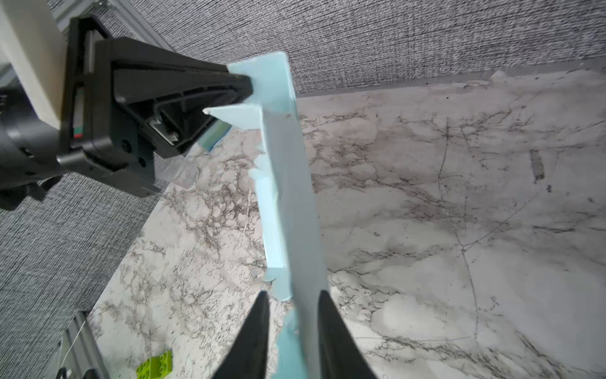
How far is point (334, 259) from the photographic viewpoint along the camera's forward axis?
0.33 meters

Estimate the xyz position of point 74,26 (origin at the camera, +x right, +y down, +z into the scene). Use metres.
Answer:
(-0.136, -0.091, 0.132)

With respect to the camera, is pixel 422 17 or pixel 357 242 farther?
pixel 422 17

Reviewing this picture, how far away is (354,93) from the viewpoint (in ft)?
1.55

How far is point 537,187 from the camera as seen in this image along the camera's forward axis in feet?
0.82

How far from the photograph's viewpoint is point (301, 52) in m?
0.50

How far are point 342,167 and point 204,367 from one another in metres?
0.39

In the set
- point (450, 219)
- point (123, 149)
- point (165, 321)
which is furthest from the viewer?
point (165, 321)

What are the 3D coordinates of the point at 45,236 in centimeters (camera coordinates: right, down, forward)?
(-63.1, 13.1, 53.9)

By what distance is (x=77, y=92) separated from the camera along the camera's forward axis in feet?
0.39

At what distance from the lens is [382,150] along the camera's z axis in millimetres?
373

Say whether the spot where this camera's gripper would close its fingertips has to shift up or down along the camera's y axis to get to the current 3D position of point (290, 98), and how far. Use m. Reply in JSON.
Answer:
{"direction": "up", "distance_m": 0.107}

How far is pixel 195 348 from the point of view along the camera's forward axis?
1.213 feet

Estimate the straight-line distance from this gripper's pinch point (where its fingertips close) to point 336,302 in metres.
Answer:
0.24

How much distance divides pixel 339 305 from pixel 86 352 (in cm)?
62.8

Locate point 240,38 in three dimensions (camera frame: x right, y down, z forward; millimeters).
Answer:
(-136, -342, 542)

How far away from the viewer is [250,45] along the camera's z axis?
21.70 inches

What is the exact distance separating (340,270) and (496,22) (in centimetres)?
41.8

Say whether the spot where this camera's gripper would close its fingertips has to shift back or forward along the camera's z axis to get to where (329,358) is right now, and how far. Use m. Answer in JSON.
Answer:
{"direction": "back", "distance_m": 0.030}

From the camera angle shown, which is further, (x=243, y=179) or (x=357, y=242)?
(x=243, y=179)

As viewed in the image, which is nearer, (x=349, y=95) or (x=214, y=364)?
(x=214, y=364)

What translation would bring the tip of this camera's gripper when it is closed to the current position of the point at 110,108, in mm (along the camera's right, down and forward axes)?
(-97, -87, 19)

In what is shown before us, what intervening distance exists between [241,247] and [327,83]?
0.42 metres

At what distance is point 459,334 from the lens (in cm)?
22.7

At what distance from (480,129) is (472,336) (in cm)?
25.4

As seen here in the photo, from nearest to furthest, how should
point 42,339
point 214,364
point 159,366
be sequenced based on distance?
1. point 214,364
2. point 159,366
3. point 42,339

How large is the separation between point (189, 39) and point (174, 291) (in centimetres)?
63.3
